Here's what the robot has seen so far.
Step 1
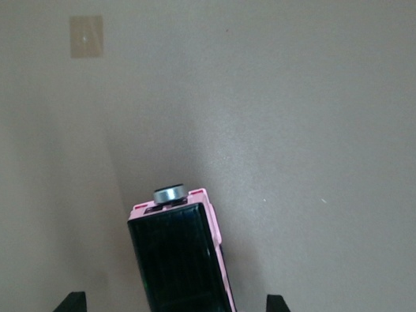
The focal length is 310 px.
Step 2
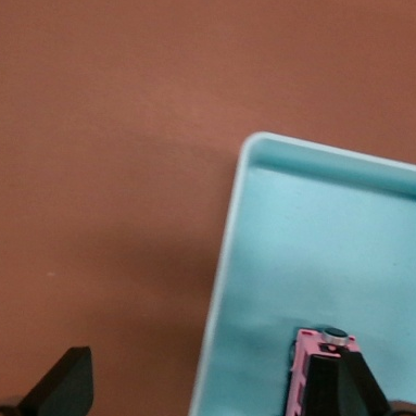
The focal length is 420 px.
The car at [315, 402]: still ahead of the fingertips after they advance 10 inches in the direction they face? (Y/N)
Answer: N
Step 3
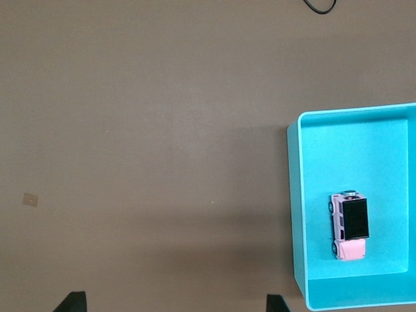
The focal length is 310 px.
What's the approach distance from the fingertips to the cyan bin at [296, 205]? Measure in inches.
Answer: 14.1
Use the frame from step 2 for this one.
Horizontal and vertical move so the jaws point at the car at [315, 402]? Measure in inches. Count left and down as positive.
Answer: -2.5, 4.1
